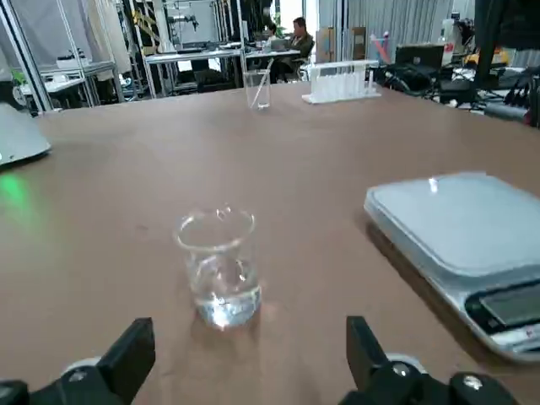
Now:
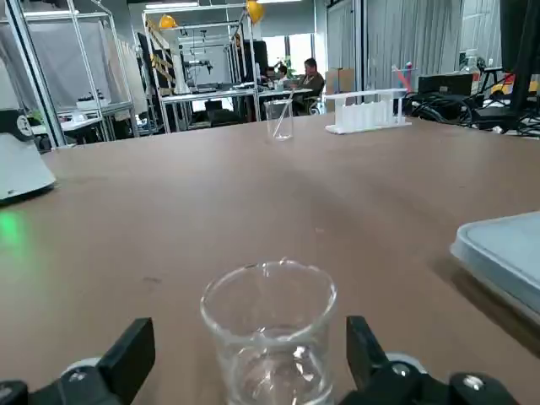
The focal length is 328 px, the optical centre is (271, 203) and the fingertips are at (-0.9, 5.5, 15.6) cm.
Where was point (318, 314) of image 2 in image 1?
[246, 233]
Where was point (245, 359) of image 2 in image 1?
[206, 271]
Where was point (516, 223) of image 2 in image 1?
[408, 186]
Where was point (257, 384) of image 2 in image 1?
[212, 285]
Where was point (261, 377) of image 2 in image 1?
[215, 281]
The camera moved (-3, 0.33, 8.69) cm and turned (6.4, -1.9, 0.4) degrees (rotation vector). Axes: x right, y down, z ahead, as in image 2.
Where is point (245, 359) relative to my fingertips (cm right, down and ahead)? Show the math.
In image 1: (206, 271)
Lens distortion: small
Corrected for the turn = (206, 271) rotated by (-6.4, 1.9, -0.4) degrees = (216, 310)
Disparity in y = 310 - 359 = -49 px
Pixels from centre = 310 - 203 = 107 px
Depth = (focal length · move down - pixels from centre · move ahead) / disparity = (328 · 0.33 - 107 · 8.69) / (-49) = (108.24 - 929.83) / (-49) = -821.59 / (-49) = 16.8 cm
Right of the camera = (x - centre x) · depth / focal length = (245 - 271) · 16.8 / 328 = -1.3 cm
Down from the camera = (y - centre y) · depth / focal length = (359 - 203) · 16.8 / 328 = 8.0 cm
Offset = (right, down, depth) - fingertips = (-1.3, 8.0, 16.8) - (-0.9, 5.5, 15.6) = (-0.4, 2.5, 1.2) cm
Would closing now pinch that exact spot? no
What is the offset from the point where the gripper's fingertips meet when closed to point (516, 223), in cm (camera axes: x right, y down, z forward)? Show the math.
In image 1: (408, 186)
Lens distortion: small
Corrected for the turn = (408, 186) rotated by (-6.4, 1.9, -0.4) degrees = (421, 222)
Disparity in x = 421 - 516 = -95 px
Pixels from centre = 421 - 271 = 150 px
Depth = (focal length · move right - pixels from centre · move ahead) / disparity = (328 · (-3) - 150 · 8.69) / (-95) = (-984 - 1303.5) / (-95) = -2287.5 / (-95) = 24.1 cm
Right of the camera ≈ 18.3 cm
Down from the camera ≈ 1.4 cm
Offset = (right, down, depth) - fingertips = (18.3, 1.4, 24.1) - (-0.9, 5.5, 15.6) = (19.2, -4.1, 8.5) cm
Would closing now pinch that exact spot? no
